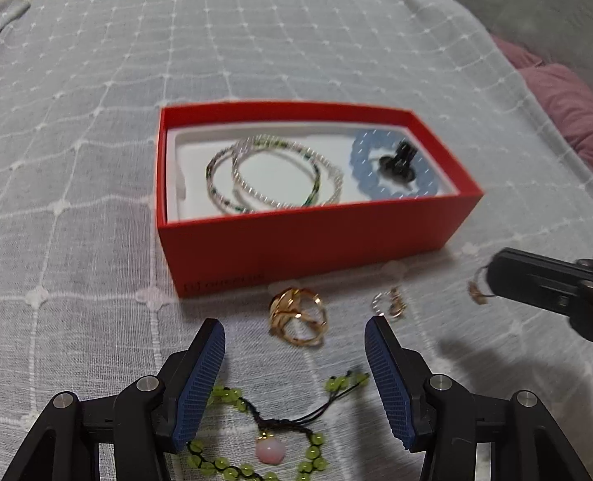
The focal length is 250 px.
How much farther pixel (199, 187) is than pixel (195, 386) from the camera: 6.6 cm.
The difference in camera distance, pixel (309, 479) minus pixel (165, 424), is 3.8 cm.
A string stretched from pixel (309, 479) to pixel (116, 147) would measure 26.2 cm.
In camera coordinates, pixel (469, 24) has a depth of 47.8 cm.
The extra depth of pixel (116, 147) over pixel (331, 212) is 7.9 cm.
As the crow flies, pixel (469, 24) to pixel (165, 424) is 83.0 cm.
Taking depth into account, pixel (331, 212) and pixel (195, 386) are 8.8 cm apart.
